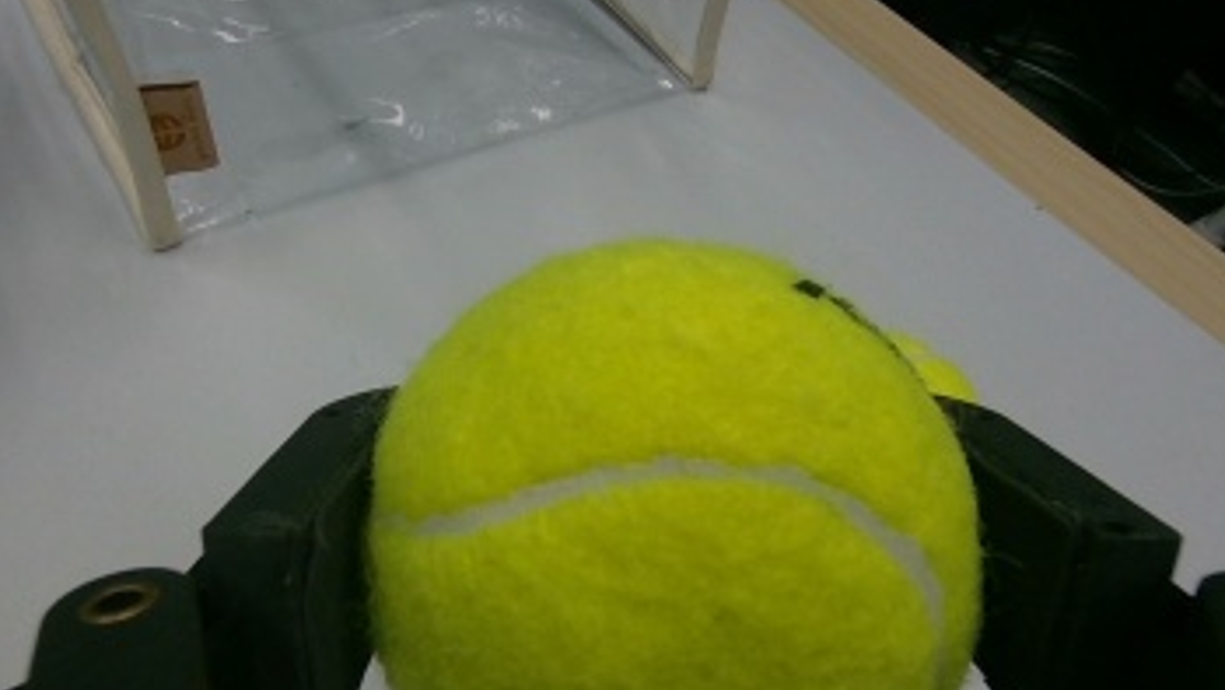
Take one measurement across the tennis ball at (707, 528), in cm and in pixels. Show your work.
Real span ≈ 5.7 cm
Edges: (369, 528), (974, 528)
Span in the image = 974 - 369 = 605 px
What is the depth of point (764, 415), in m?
0.062
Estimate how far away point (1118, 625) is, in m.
0.069
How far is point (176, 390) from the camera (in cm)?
23.6
